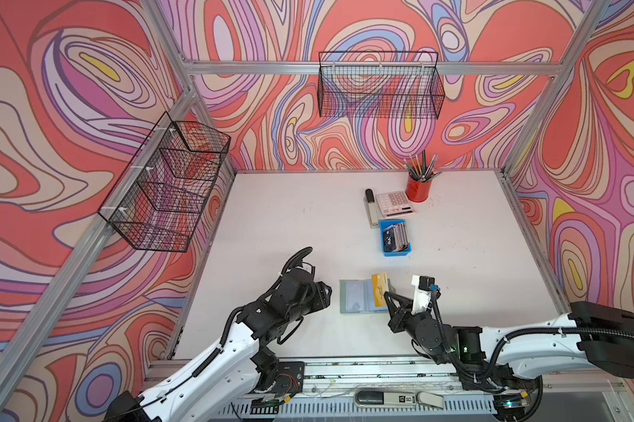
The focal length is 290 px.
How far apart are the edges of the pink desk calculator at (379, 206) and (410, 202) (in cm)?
12.0
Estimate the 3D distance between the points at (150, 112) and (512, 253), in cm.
119.7
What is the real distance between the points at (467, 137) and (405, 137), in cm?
25.6
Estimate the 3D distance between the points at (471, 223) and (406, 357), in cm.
52.7
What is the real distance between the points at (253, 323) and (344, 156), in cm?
81.0
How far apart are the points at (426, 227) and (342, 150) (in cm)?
46.4
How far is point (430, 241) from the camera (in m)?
1.036
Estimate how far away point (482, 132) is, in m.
1.154
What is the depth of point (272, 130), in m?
1.129
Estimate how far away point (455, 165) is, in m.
1.278
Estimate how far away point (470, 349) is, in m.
0.591
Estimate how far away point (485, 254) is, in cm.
98.7
